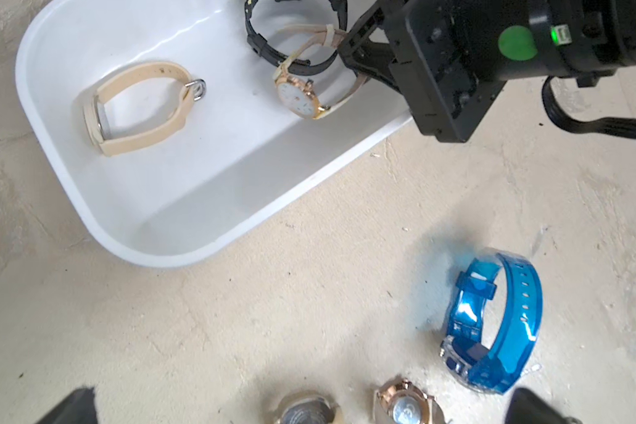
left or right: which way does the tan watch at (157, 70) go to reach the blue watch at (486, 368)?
Right.
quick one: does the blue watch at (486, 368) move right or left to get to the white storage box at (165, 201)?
Left.
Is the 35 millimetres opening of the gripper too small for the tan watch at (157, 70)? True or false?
True.
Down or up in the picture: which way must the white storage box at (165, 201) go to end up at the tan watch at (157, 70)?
Up.
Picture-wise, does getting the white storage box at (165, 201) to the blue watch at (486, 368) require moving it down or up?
Down.
